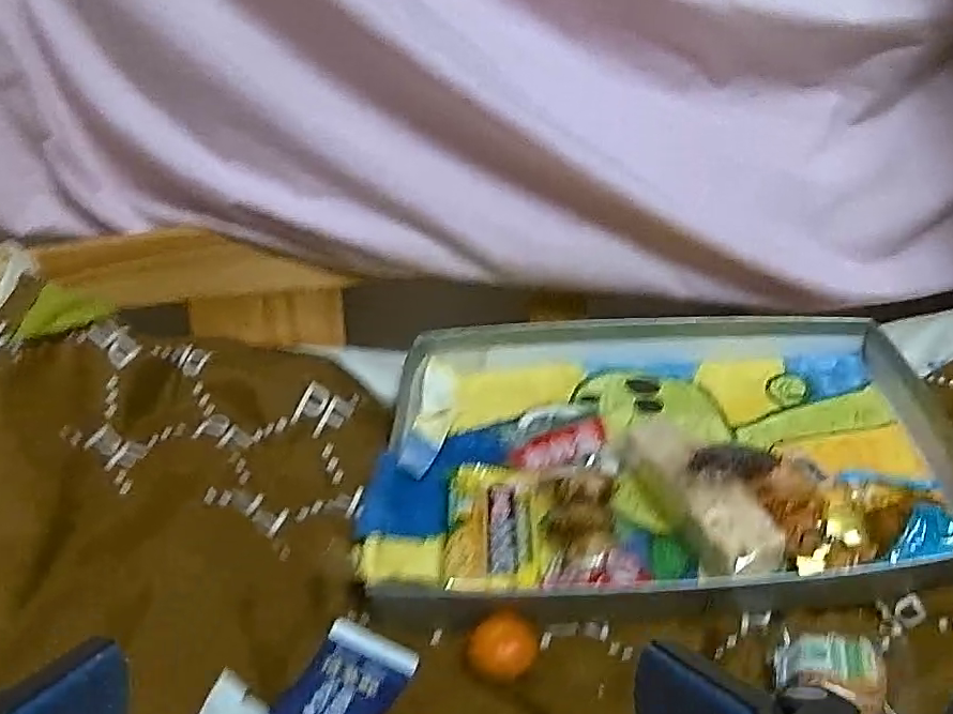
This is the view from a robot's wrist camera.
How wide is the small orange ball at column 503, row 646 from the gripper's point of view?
approximately 36 mm
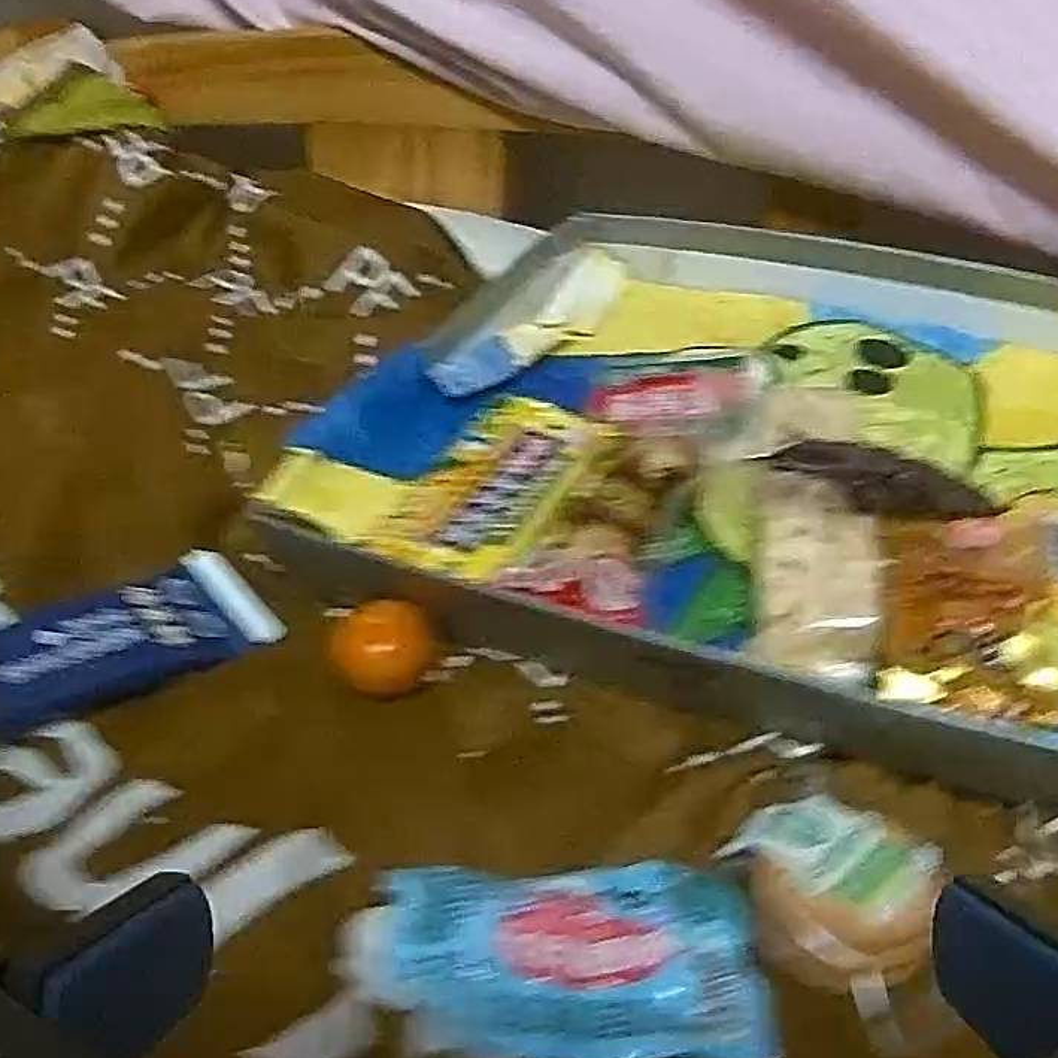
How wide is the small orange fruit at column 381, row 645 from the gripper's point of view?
approximately 32 mm
